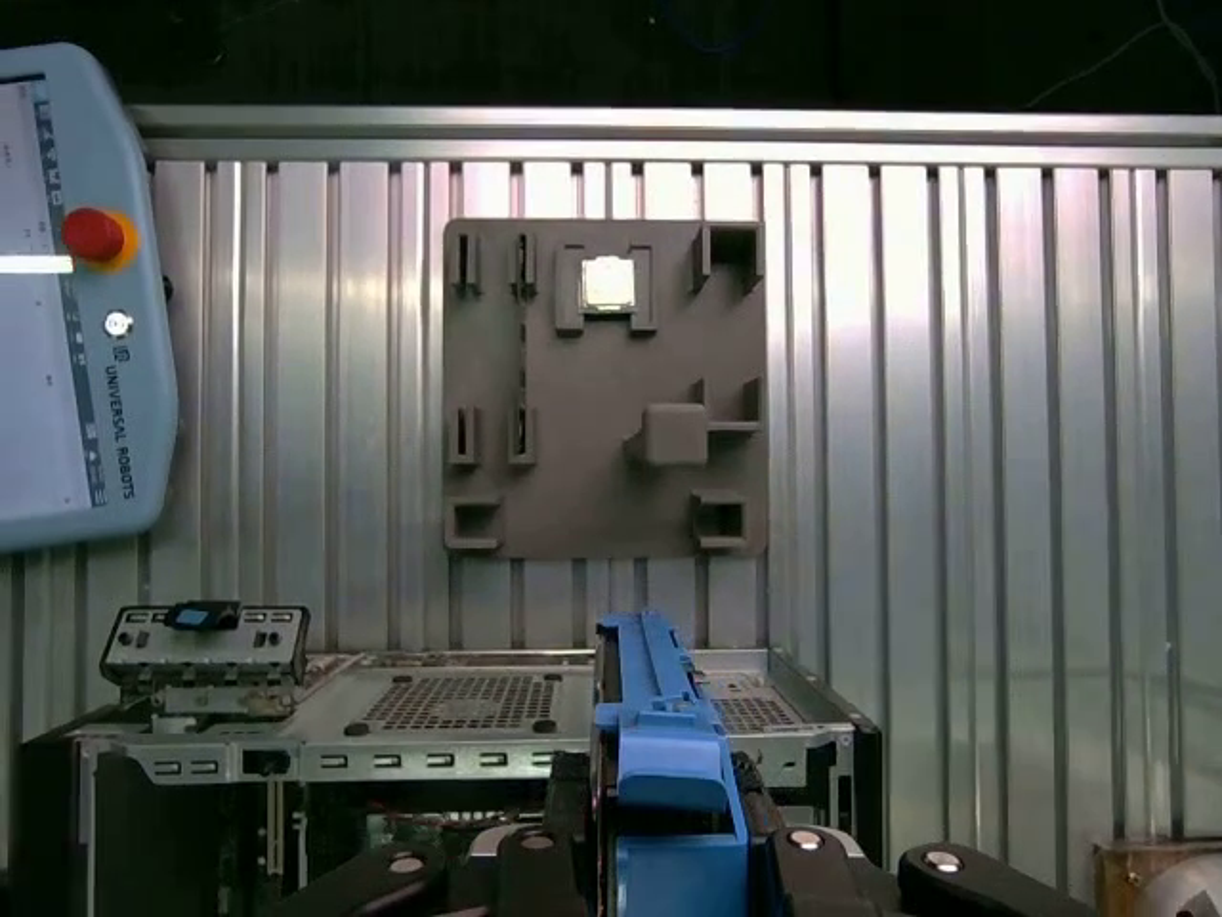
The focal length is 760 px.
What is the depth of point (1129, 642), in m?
0.499
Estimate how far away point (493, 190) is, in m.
0.491
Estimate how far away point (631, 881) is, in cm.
11.3
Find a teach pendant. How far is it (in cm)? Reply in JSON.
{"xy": [77, 325], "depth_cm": 44.4}
